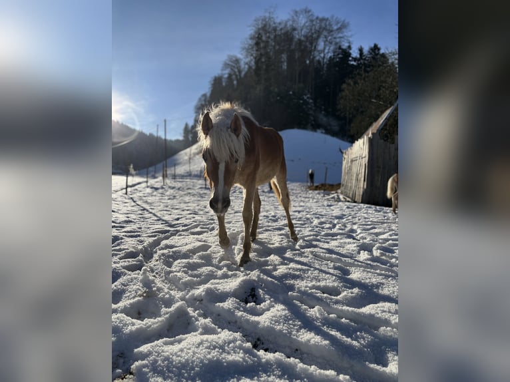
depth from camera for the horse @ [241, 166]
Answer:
Roughly 2.61m from the viewpoint.
